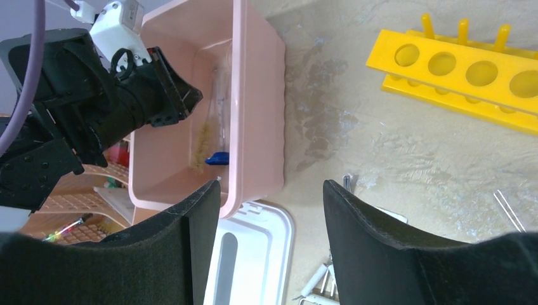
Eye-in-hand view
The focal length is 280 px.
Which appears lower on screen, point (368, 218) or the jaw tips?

point (368, 218)

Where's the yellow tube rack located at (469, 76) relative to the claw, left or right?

right

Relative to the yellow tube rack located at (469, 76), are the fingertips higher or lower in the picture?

lower

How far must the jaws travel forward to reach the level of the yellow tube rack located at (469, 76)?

12.0 cm

